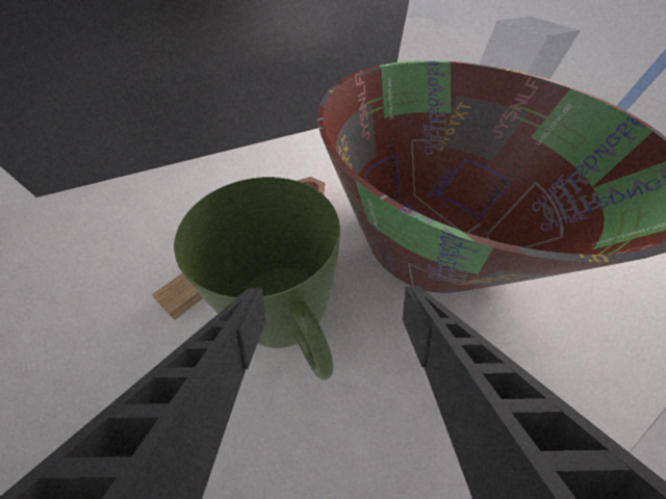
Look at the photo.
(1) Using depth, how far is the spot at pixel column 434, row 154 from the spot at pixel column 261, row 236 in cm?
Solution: 23
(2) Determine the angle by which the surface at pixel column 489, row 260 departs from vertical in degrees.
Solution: 22
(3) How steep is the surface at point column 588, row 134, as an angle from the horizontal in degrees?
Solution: 68
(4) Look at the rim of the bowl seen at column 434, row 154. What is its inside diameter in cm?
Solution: 25
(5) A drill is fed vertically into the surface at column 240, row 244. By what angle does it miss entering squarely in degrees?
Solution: 86
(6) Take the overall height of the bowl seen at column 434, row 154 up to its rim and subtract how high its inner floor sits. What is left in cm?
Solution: 13
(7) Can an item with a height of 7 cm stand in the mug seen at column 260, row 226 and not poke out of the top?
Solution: yep
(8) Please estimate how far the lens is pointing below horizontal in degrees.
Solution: 53
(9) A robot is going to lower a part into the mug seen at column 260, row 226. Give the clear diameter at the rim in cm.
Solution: 10
